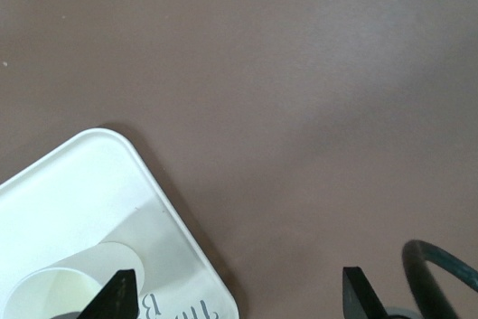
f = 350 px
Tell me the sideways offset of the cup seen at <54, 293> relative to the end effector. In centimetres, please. Left by 17 centimetres
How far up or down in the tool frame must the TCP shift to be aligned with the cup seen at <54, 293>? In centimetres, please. Down by 8 centimetres
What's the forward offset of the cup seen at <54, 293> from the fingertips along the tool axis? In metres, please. 0.13 metres
